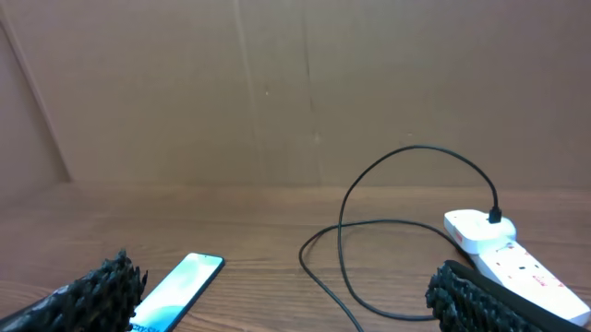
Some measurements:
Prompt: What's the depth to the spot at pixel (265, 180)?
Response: Approx. 74.2 cm.

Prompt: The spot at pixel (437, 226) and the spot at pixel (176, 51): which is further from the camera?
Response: The spot at pixel (176, 51).

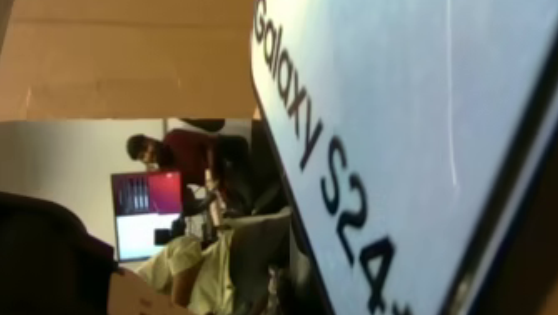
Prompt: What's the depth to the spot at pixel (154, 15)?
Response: Approx. 79.8 cm.

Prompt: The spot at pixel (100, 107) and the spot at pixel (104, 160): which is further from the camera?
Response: The spot at pixel (104, 160).

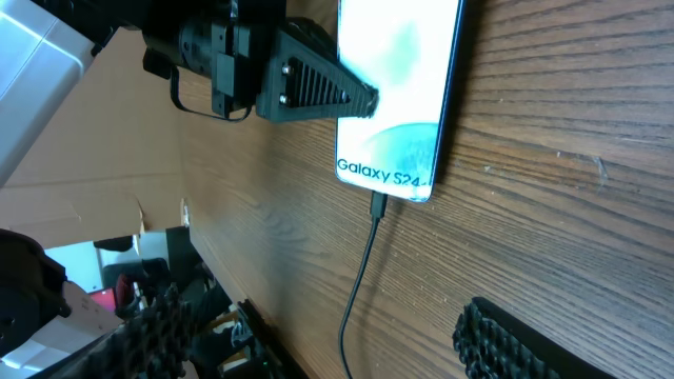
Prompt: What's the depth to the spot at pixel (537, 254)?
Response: Approx. 19.7 cm.

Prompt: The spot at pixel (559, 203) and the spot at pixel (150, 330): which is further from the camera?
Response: The spot at pixel (559, 203).

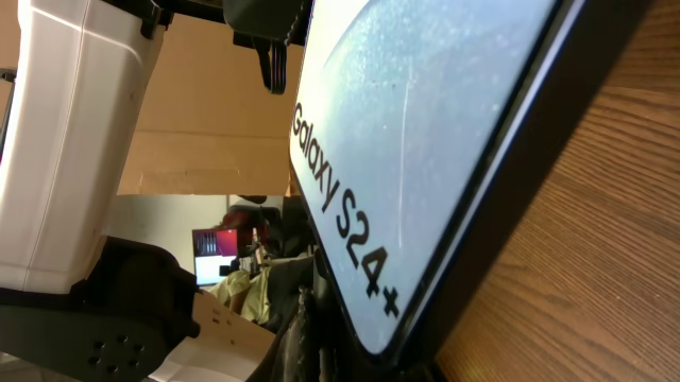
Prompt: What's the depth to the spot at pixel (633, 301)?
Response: Approx. 23.4 cm.

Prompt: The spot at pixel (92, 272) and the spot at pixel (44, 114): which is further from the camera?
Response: The spot at pixel (92, 272).

